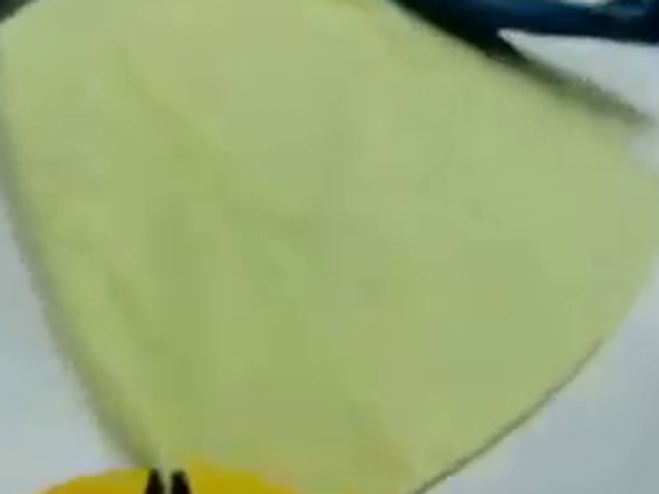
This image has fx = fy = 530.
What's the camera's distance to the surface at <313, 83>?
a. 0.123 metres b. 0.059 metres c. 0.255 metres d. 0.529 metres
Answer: c
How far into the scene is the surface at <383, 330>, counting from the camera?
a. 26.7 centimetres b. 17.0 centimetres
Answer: b
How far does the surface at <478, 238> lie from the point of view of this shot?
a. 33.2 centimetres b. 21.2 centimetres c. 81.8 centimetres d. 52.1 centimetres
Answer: b
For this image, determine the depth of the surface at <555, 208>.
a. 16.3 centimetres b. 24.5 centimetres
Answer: b
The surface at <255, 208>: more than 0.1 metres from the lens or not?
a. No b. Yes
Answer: b
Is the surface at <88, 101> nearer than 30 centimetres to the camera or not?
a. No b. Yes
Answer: b
